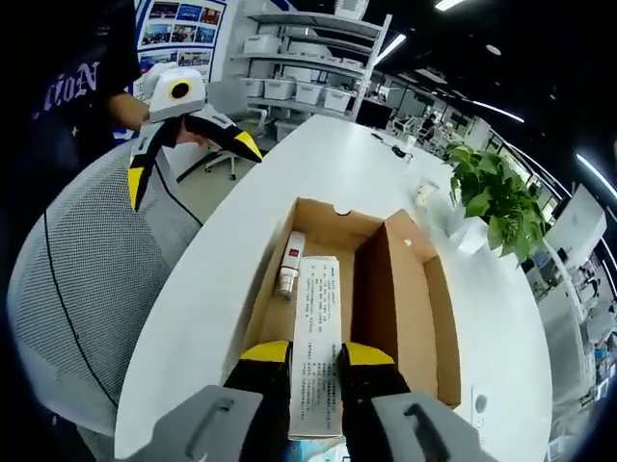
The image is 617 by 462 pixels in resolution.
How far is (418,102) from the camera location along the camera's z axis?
4.421 metres

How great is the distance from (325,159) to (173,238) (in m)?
0.552

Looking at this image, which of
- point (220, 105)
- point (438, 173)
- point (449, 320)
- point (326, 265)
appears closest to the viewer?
point (326, 265)

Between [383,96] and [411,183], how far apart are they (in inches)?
229.64

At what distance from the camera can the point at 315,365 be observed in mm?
93

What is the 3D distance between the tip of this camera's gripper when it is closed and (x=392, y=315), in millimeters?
121

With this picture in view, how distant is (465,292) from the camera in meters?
0.393

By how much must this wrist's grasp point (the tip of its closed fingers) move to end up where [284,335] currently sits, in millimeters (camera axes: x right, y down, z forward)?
(-56, 62, 125)

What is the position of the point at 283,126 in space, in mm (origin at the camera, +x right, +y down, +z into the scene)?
(-394, -1388, 2001)

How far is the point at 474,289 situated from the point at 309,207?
1.522ft

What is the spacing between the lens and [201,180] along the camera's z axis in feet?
5.373

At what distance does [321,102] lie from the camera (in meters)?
1.853

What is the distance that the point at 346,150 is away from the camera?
0.787m

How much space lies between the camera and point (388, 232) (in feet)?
1.019

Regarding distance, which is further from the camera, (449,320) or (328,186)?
(328,186)

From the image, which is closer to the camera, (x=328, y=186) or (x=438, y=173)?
(x=328, y=186)

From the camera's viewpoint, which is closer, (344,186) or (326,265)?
(326,265)

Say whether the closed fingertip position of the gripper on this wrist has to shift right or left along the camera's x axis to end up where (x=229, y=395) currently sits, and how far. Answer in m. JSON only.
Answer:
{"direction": "left", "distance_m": 0.042}

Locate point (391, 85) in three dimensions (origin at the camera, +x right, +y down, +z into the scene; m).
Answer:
(2.163, -4.813, 4.273)

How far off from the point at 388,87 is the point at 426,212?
6.186 metres

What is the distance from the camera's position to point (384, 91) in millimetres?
4433

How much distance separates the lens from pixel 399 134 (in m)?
4.044

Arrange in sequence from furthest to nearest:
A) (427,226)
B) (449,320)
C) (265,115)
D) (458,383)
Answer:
(265,115)
(427,226)
(449,320)
(458,383)

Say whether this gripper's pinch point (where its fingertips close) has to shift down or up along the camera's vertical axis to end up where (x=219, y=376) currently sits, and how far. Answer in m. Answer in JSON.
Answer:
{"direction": "down", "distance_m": 0.105}

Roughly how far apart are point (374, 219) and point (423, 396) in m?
0.302

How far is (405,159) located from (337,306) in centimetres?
109.3

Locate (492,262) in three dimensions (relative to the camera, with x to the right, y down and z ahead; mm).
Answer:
(616, 51, 527)
